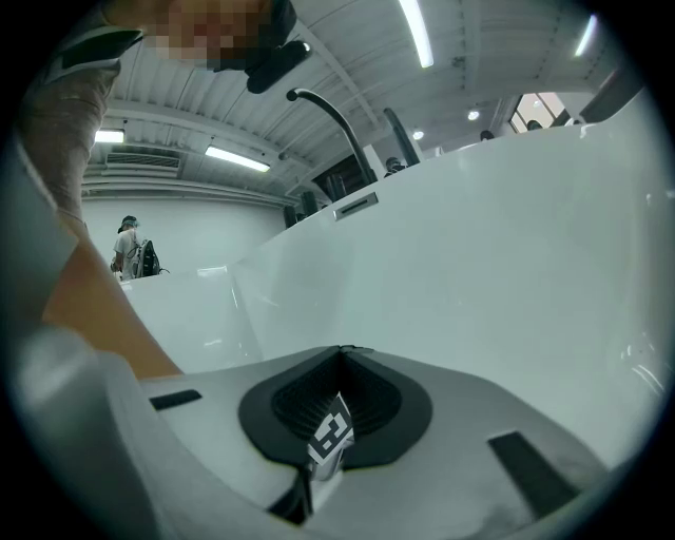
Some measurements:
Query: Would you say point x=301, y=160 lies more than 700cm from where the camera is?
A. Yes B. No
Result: B
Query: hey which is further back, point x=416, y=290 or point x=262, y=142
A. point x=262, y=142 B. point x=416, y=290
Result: A
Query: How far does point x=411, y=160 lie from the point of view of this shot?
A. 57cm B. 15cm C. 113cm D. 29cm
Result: D
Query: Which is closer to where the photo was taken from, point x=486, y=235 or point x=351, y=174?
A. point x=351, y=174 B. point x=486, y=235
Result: B
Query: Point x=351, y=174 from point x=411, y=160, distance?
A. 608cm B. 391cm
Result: B
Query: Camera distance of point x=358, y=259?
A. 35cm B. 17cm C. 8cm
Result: A
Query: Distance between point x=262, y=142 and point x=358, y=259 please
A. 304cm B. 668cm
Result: A
